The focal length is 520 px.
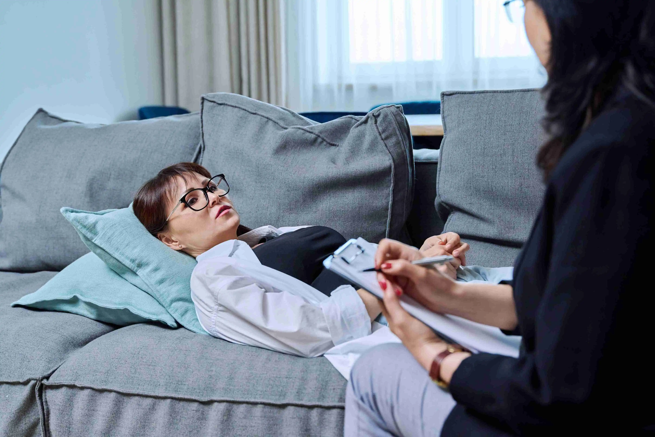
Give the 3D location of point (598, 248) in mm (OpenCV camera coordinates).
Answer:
(257, 28, 497)

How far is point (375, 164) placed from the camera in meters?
1.43

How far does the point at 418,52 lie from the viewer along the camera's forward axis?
3242 mm

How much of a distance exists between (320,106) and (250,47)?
1.90 feet

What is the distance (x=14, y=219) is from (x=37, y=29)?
3.64 feet

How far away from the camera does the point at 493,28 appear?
3082 mm

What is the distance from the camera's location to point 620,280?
1.60 ft

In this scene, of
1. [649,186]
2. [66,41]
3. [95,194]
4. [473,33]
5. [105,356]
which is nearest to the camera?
[649,186]

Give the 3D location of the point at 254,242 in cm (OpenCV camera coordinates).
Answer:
(-20, 7, 143)

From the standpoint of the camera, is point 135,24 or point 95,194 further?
point 135,24

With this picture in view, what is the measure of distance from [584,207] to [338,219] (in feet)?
3.23

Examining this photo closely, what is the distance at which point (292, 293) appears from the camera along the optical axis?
3.76ft

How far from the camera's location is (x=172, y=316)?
123 centimetres

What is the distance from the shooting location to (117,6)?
298 centimetres

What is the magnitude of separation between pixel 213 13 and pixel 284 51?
20.5 inches

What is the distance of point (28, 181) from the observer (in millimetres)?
1729

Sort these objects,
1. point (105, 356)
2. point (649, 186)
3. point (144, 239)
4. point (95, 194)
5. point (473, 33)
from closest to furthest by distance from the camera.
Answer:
point (649, 186) < point (105, 356) < point (144, 239) < point (95, 194) < point (473, 33)

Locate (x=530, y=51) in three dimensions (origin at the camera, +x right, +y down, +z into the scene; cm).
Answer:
(119, -98, 307)

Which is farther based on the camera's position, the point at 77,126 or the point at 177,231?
the point at 77,126

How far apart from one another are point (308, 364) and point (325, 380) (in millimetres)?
55

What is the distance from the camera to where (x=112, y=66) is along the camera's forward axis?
2.95 m

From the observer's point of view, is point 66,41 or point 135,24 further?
point 135,24

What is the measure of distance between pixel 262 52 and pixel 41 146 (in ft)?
6.13
